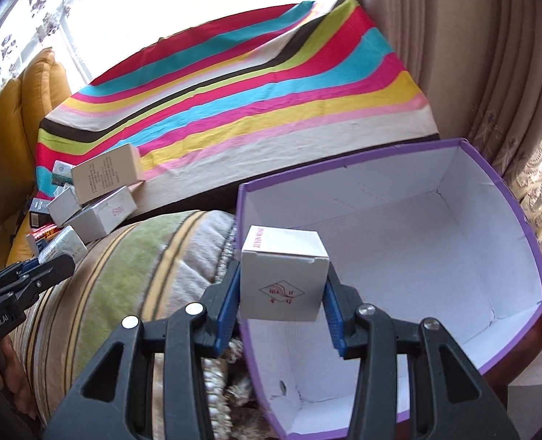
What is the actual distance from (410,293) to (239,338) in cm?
21.5

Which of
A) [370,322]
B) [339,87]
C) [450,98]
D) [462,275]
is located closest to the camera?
[370,322]

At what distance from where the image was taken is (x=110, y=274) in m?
0.133

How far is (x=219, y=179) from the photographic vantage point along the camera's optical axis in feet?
0.813

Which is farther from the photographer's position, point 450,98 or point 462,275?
point 450,98

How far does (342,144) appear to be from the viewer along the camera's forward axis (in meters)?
0.239

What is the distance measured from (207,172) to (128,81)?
2.043 feet

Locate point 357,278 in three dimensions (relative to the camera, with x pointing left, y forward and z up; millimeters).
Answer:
(-107, 260, -74)

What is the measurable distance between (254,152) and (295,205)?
0.268 feet

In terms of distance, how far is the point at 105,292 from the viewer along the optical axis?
0.119 metres

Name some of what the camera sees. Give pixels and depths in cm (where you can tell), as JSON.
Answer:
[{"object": "open purple box", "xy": [504, 214]}, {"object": "small white carton", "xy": [284, 274], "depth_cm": 9.9}]

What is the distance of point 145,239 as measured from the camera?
16.6 cm

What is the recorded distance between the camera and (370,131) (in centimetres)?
24.4

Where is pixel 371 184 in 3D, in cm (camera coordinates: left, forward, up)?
(-12.4, 25.7, 4.3)

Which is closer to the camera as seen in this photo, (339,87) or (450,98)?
(339,87)

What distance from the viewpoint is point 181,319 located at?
0.073m

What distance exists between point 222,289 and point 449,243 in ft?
1.033

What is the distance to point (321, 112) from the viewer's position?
11.09 inches
